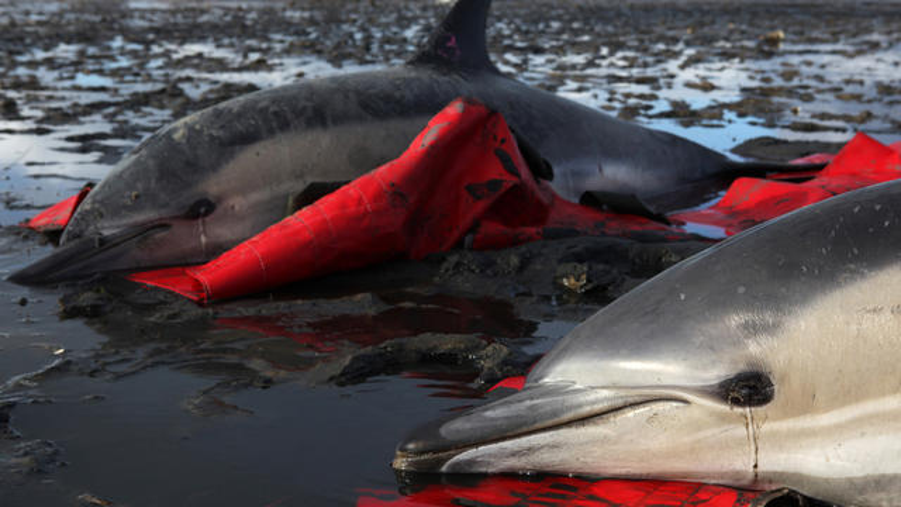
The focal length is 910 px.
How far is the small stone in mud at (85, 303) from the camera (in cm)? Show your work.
Edge pixels: (59, 303), (111, 302)
Real size ≈ 25.8 cm
Apparent size = √((111 − 59)² + (303 − 302)²) = 52 px
Distance from the camera = focal length × real size ÷ apparent size = 910 × 25.8 ÷ 52 = 451.5 cm
